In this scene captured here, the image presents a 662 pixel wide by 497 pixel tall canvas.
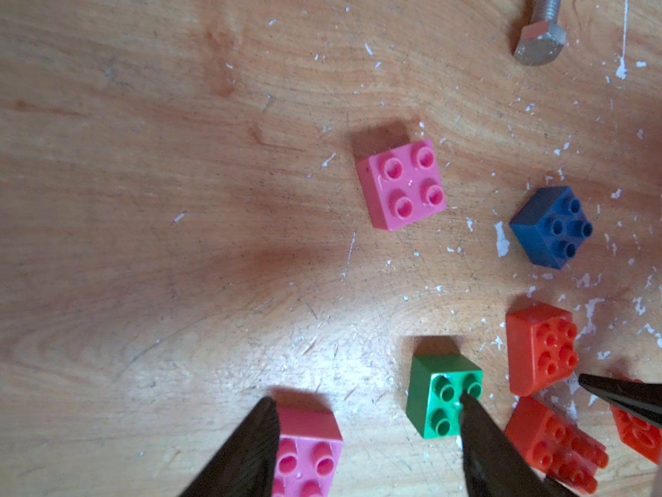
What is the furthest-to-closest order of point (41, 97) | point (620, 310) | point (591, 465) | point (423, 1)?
point (620, 310) → point (591, 465) → point (423, 1) → point (41, 97)

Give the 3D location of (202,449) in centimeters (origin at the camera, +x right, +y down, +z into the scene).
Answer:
(-5.5, 8.1, 14.2)

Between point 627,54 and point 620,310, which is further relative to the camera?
point 620,310

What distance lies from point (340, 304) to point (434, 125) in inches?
3.85

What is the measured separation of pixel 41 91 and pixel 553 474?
0.30 meters

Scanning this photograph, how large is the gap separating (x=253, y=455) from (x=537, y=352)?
6.19 inches

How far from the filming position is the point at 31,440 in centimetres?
12.8

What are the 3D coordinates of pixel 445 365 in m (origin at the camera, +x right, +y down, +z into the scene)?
(0.060, 0.056, 0.153)

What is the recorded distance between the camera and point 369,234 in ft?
0.49

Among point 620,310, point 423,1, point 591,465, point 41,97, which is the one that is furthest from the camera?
point 620,310

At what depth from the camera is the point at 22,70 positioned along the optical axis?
114 millimetres

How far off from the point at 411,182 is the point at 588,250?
5.92 inches

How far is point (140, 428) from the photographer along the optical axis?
13.6 centimetres

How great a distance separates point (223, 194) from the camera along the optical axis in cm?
13.3

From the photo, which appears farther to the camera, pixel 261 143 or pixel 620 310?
pixel 620 310

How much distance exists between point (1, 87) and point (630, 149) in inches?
12.81

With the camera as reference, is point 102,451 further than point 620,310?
No

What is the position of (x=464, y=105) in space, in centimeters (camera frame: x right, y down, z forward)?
(7.2, -7.1, 15.4)

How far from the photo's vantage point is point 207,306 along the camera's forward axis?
0.14 metres

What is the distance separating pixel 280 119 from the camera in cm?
13.4

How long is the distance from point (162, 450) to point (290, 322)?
0.07m

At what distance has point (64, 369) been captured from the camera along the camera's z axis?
12.7 cm

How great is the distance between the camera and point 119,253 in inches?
4.99
